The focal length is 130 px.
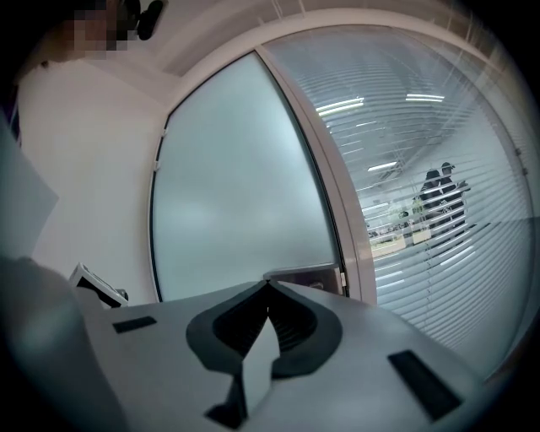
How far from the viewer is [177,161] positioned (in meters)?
0.540

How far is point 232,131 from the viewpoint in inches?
15.65

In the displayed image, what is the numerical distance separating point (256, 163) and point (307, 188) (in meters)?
0.162

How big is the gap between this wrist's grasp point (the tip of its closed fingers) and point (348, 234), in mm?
194

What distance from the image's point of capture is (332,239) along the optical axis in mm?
245

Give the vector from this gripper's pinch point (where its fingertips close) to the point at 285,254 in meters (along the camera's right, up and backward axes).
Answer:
(0.045, -0.030, -0.174)

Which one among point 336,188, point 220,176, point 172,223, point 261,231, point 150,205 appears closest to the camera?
point 336,188

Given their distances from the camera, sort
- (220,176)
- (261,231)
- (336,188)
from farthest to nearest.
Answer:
1. (220,176)
2. (261,231)
3. (336,188)

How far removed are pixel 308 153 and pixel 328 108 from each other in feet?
0.534

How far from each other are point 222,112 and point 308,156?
0.459m

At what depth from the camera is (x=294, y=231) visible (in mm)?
279

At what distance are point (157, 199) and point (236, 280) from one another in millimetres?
686

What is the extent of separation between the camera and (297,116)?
29.4 centimetres

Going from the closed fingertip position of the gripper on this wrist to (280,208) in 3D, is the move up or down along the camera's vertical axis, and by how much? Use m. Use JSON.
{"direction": "up", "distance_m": 0.074}

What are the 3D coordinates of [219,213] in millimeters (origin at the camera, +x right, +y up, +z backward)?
(-149, 14, -371)

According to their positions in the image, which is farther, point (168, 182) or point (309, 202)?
point (168, 182)

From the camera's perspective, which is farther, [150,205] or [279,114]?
[150,205]

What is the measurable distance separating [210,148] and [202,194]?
0.608 ft

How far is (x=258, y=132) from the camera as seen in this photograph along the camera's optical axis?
0.350 meters

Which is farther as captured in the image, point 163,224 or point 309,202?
point 163,224

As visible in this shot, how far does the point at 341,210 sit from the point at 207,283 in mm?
428

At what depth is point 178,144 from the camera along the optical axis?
22.53 inches

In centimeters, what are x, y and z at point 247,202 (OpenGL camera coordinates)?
(-5.7, 4.1, -33.5)

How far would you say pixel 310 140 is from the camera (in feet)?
0.893

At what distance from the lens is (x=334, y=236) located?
244mm

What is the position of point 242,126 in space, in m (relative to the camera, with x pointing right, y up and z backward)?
(-0.091, 0.317, -0.381)

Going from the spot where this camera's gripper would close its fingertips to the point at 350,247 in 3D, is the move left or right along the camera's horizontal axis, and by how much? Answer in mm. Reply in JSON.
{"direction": "right", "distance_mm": 160}
